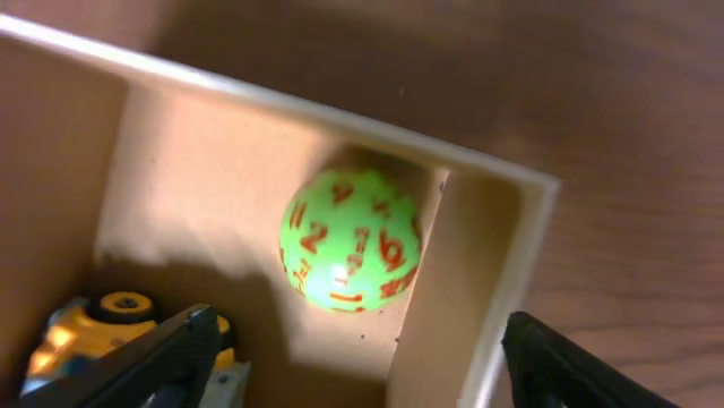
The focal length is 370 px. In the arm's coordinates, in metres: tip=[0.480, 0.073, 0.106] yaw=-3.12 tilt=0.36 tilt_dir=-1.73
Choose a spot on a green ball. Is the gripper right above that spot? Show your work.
Green ball: pixel (351, 244)
Going straight down, the gripper lands at: (349, 278)
Gap right in the picture: about 0.000 m
Gap up in the picture: about 0.014 m
Picture right, in the arm's axes = (cos(yaw), sin(yaw)) = (cos(-3.12), sin(-3.12)) = (-1.000, -0.022)
Picture up, in the arm's axes = (-sin(yaw), cos(yaw)) = (0.022, -1.000)
Move = gap right * picture right + gap up * picture up = 0.000 * (-1.000, -0.022) + 0.014 * (0.022, -1.000) = (0.000, -0.014) m
Goal = tip + move = (0.480, 0.073) + (0.000, -0.014) = (0.480, 0.059) m
Length of the move = sqrt(0.000^2 + (-0.014)^2) = 0.014 m
Lined up (within 0.02 m)? 0.014 < 0.02, so yes
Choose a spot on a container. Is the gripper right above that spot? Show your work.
Container: pixel (162, 154)
Going straight down, the gripper lands at: (349, 278)
Gap right in the picture: about -0.102 m
Gap up in the picture: about 0.052 m
Picture right, in the arm's axes = (cos(yaw), sin(yaw)) = (cos(-3.12), sin(-3.12)) = (-1.000, -0.022)
Picture up, in the arm's axes = (-sin(yaw), cos(yaw)) = (0.022, -1.000)
Move = gap right * picture right + gap up * picture up = -0.102 * (-1.000, -0.022) + 0.052 * (0.022, -1.000) = (0.103, -0.050) m
Goal = tip + move = (0.480, 0.073) + (0.103, -0.050) = (0.583, 0.023) m
Length of the move = sqrt(0.103^2 + (-0.050)^2) = 0.114 m
Lined up (within 0.02 m)? 0.114 >= 0.02, so no
